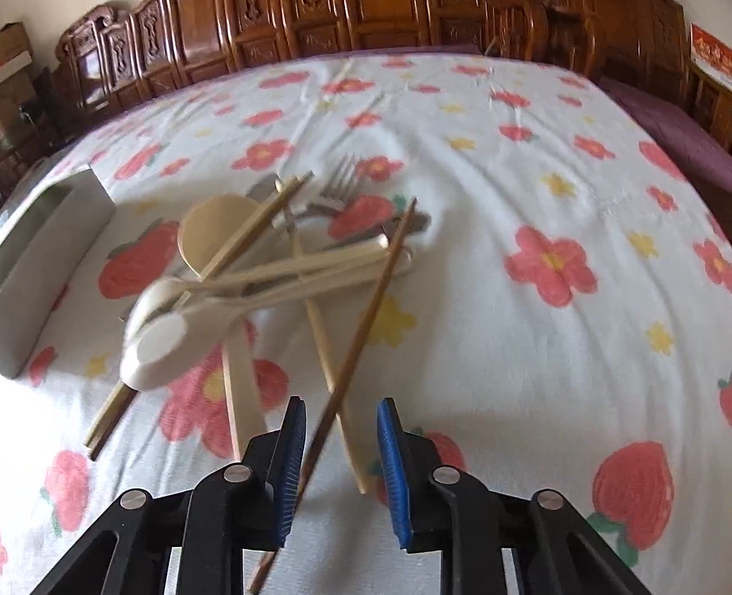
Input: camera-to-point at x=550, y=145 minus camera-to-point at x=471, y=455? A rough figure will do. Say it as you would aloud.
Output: one hundred thirty-two millimetres
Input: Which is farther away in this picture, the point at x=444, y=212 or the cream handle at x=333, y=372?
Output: the point at x=444, y=212
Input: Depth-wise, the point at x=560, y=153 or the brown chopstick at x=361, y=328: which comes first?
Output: the brown chopstick at x=361, y=328
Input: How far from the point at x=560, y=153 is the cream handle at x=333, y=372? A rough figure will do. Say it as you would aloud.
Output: two hundred fifty-five millimetres
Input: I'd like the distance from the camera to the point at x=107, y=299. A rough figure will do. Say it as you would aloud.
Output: one hundred ninety-one millimetres
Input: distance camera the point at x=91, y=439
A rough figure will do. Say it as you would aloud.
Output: one hundred ten millimetres
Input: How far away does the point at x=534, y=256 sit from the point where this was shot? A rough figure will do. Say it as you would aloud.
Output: one hundred seventy-two millimetres
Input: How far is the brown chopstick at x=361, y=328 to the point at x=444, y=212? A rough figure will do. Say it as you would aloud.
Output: ninety-four millimetres
